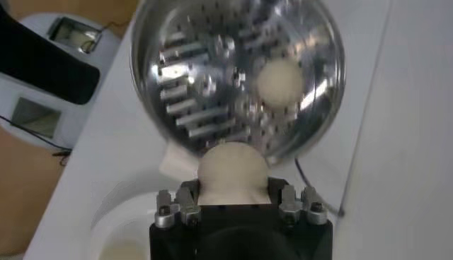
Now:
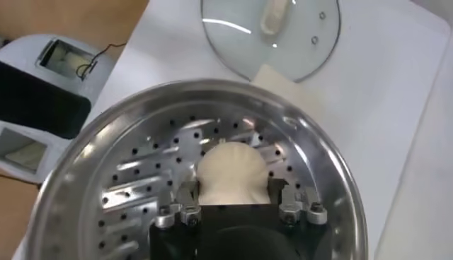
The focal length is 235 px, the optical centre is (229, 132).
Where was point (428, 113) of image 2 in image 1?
[384, 32]
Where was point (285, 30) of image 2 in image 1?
out of view
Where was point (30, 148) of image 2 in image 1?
[42, 119]
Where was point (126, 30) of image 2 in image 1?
[122, 12]
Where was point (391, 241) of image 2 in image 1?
[365, 127]
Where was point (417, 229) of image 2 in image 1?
[384, 118]
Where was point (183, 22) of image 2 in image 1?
out of view
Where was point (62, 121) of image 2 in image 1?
[75, 86]
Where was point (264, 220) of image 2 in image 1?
on the gripper
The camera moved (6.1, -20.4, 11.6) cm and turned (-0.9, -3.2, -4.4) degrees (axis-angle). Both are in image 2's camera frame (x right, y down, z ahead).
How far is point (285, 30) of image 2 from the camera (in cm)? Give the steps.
In image 1: out of view, so can't triangulate
Depth by eye: about 43.6 cm
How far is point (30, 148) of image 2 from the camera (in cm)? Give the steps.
In image 1: (42, 119)
Lens distortion: small
With the camera's turn undone = (42, 119) rotated by (0.9, 3.2, 4.4) degrees = (64, 103)
Disparity in y = 103 - 148 = -45 px
Pixels from centre = 103 - 132 = -29 px
Depth = (focal length * move down - pixels from centre * move ahead) / disparity = (235 * (-20.4) - (-29) * 11.6) / (-45) = (-4794 - (-336.4)) / (-45) = -4457.6 / (-45) = 99.1 cm
